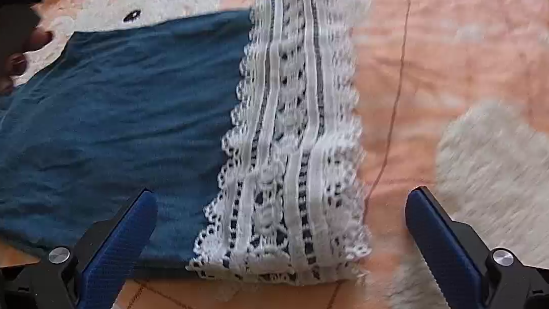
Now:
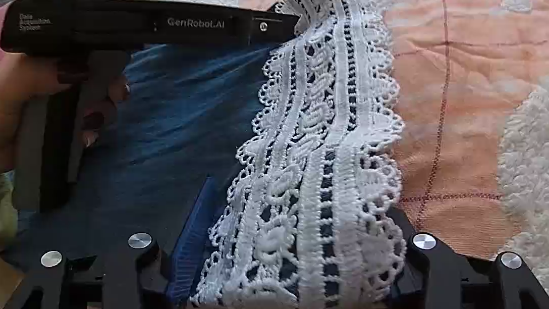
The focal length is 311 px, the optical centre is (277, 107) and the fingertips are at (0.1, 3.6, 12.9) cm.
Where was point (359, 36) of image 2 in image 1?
[326, 48]
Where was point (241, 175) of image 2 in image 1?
[228, 165]
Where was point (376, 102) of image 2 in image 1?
[340, 110]
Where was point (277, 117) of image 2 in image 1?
[253, 113]
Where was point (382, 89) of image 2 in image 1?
[345, 98]
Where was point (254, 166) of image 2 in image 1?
[240, 158]
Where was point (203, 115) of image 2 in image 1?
[183, 103]
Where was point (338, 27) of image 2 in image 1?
[308, 37]
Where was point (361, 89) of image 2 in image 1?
[328, 97]
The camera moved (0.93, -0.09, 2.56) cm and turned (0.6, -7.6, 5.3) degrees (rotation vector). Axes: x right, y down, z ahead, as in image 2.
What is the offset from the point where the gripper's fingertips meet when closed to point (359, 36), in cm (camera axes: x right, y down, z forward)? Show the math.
Same point in image 1: (326, 48)
Lens distortion: small
With the camera's turn undone = (326, 48) rotated by (-0.6, 7.6, -5.3) degrees = (363, 43)
Shift in y = 43 - 36 = 7 px, too small to triangulate
Depth by eye: about 14.2 cm
Right of the camera: about 3.9 cm
Down from the camera: about -3.4 cm
Offset = (right, down, depth) - fingertips = (3.9, -3.4, 14.2) - (0.1, 3.6, 12.9) = (3.8, -7.0, 1.3) cm
Between the fingers? no
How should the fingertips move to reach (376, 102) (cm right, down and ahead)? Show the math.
Same point in image 1: (340, 110)
Lens distortion: small
With the camera's turn undone = (340, 110) rotated by (-0.6, 7.6, -5.3) degrees = (385, 105)
Shift in x = 385 - 376 = 9 px, too small to triangulate
Depth by eye: about 11.1 cm
Right of the camera: about 3.7 cm
Down from the camera: about -0.2 cm
Offset = (right, down, depth) - fingertips = (3.7, -0.2, 11.1) - (0.1, 3.6, 12.9) = (3.6, -3.8, -1.8) cm
Between the fingers? no
